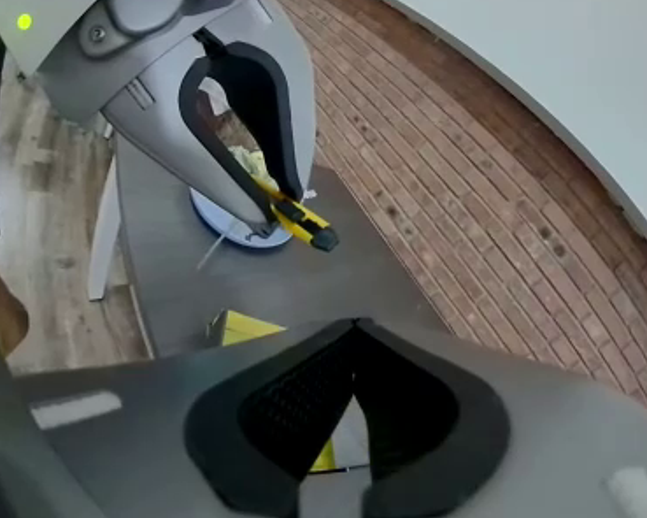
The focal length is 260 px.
measured distance the surface at (388, 85) to the surface at (218, 57):
101.8 cm
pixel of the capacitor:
Not in view
knife pixel:
(298, 222)
